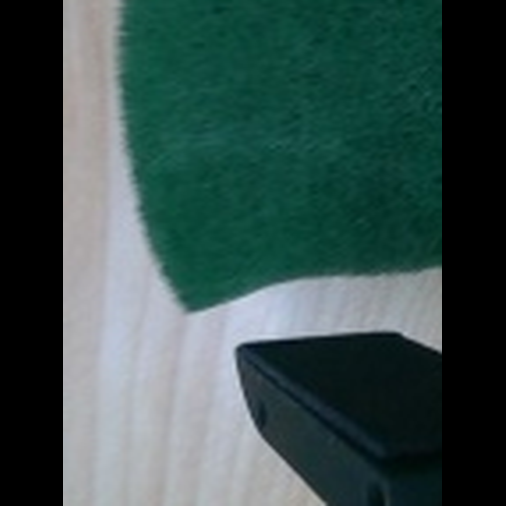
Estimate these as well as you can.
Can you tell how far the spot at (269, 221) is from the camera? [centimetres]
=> approximately 13.7cm
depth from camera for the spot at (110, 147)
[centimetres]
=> approximately 17.6cm
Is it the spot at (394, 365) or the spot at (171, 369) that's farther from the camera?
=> the spot at (171, 369)
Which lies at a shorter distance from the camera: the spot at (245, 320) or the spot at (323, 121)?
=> the spot at (323, 121)
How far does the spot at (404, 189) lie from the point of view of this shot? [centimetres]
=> approximately 11.6cm
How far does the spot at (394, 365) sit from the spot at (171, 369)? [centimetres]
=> approximately 8.9cm
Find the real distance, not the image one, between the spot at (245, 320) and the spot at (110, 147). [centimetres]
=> approximately 5.0cm
